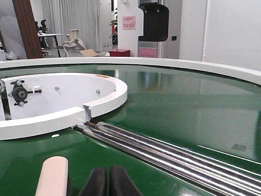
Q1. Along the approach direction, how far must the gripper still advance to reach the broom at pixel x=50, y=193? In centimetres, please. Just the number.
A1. 15.9

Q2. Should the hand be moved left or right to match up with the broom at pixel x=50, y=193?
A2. left

